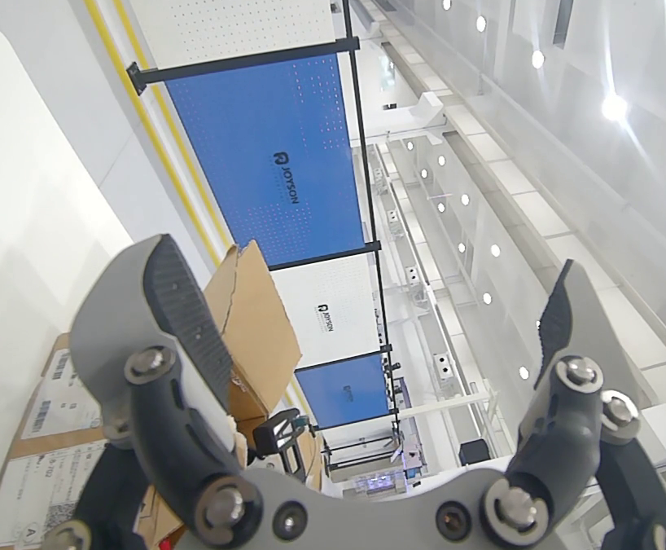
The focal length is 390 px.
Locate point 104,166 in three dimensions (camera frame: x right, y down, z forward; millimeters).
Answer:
(-965, -458, 1688)

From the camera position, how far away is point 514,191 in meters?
8.927

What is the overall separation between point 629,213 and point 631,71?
9.192 feet

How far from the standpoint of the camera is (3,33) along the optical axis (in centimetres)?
122.8

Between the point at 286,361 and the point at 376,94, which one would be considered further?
the point at 376,94

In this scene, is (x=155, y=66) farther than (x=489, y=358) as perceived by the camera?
No

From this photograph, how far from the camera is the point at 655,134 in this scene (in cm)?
639.3

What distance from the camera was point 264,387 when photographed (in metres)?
0.658

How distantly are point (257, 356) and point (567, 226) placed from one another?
939.4 centimetres

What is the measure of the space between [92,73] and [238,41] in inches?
27.55

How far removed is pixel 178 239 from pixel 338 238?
1101mm

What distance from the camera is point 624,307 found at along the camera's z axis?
7097 mm

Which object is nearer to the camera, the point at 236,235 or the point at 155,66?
the point at 155,66

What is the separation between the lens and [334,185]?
257.4 cm

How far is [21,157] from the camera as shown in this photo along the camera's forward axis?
1.506 feet

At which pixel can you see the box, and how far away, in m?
[251,312], 0.583 m

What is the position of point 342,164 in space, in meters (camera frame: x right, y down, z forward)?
(0.061, -0.713, 2.466)

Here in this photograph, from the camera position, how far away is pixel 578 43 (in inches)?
288.52
